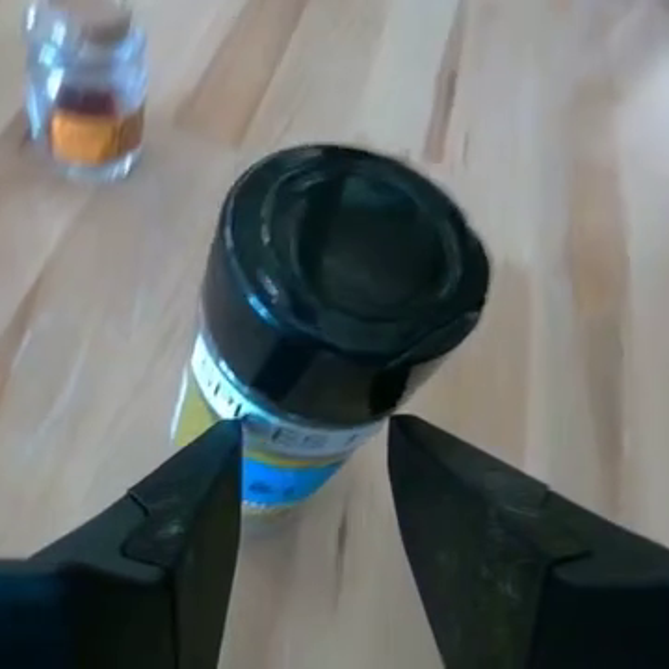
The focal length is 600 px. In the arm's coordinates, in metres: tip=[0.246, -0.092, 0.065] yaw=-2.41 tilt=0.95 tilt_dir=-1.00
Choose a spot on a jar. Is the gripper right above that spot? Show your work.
Jar: pixel (333, 296)
Spot straight below the gripper: (308, 443)
Gap right in the image ~ -0.004 m
Gap up in the image ~ 0.010 m
Image right, in the arm's axes = (cos(yaw), sin(yaw)) = (cos(-2.41), sin(-2.41)) = (-0.744, -0.668)
Image up, in the arm's axes = (-sin(yaw), cos(yaw)) = (0.668, -0.744)
Move = gap right * image right + gap up * image up = -0.004 * (-0.744, -0.668) + 0.010 * (0.668, -0.744) = (0.010, -0.005) m
Goal = tip + move = (0.246, -0.092) + (0.010, -0.005) = (0.256, -0.097) m
Distance to move = sqrt(0.010**2 + (-0.005)**2) = 0.011 m
Lined up (within 0.02 m)? 0.011 < 0.02, so yes
